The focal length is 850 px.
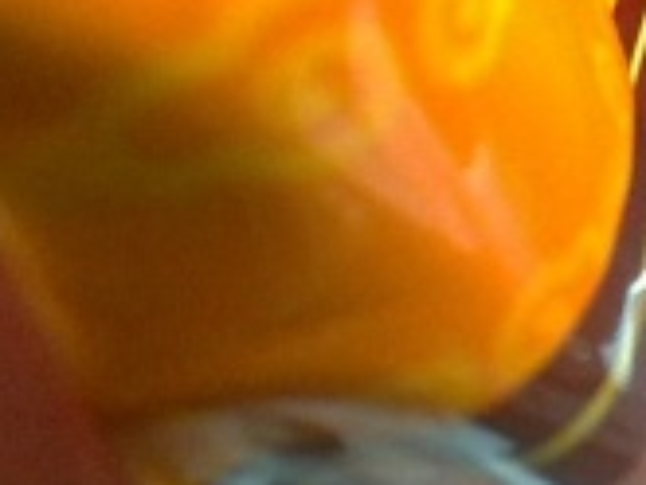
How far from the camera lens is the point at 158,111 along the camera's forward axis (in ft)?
0.160

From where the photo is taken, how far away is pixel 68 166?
48 mm

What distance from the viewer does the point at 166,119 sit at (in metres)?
0.049

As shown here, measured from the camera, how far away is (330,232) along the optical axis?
55 mm

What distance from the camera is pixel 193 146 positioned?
0.050 metres

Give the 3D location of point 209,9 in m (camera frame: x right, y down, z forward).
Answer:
(-0.006, -0.013, 0.048)

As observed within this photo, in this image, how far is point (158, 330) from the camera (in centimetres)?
5.3

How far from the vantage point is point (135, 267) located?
51 millimetres

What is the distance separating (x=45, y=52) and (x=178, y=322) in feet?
0.057

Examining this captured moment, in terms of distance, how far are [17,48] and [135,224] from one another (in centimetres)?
1.1

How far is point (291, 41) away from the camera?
51 mm

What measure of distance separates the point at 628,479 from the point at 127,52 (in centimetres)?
5.2

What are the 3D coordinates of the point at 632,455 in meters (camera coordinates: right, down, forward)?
(0.026, 0.018, 0.069)

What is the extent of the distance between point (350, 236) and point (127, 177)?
0.014 metres

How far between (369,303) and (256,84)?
16mm

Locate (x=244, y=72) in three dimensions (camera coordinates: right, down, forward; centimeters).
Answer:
(-0.4, -1.0, 5.0)

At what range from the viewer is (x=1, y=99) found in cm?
4.6
